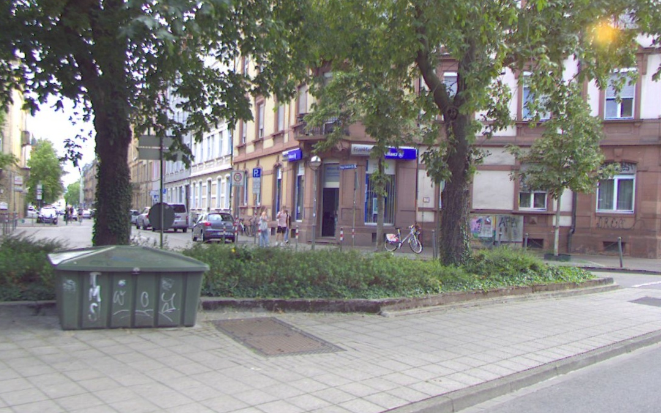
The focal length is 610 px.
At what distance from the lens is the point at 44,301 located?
704 cm

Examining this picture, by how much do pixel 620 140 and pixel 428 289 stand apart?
1981cm

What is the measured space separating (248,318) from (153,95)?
468 centimetres

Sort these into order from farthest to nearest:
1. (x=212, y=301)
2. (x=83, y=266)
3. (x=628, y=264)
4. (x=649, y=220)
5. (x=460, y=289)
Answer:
(x=649, y=220) → (x=628, y=264) → (x=460, y=289) → (x=212, y=301) → (x=83, y=266)

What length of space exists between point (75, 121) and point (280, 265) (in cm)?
463

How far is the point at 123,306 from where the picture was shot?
6502mm

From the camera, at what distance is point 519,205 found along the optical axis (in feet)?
91.1

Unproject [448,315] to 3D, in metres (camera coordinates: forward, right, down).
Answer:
(8.76, 1.64, 1.48)

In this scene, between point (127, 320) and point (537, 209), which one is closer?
point (127, 320)

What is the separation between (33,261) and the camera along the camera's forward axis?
24.9 ft

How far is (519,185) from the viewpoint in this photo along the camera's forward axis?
1071 inches

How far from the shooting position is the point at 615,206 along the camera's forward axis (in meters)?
26.8

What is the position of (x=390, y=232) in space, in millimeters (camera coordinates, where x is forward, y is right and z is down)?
(24493, 2307, 1019)

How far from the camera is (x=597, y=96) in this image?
1055 inches

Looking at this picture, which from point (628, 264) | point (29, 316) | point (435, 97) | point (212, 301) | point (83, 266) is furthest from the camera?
point (628, 264)

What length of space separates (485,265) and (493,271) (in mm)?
313

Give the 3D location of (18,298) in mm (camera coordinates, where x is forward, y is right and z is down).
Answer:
(6997, -3796, 1080)

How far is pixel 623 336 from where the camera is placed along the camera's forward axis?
8370mm

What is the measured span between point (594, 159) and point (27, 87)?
18813 mm

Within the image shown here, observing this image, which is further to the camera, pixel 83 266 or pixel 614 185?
pixel 614 185

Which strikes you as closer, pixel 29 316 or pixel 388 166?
pixel 29 316

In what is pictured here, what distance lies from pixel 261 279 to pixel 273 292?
14.7 inches

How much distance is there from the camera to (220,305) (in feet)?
25.9
